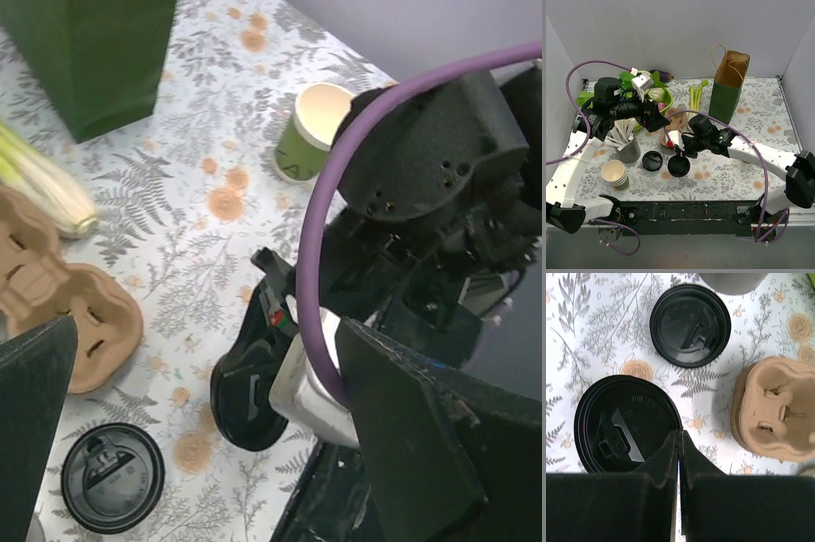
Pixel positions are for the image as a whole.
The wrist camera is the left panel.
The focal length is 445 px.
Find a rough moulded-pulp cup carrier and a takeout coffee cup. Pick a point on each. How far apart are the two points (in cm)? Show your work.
Rough moulded-pulp cup carrier: at (38, 282), depth ≈ 39.8 cm
Takeout coffee cup: at (314, 130), depth ≈ 48.6 cm
Gap in the image plane ≈ 31.7 cm
Depth gap = 48.6 - 39.8 = 8.8 cm
Straight-line distance = √(gap in the image plane² + depth gap²) = √(31.7² + 8.8²) = 32.9 cm
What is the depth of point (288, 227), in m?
0.565
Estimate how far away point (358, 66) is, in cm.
68.9
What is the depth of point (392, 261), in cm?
24.5
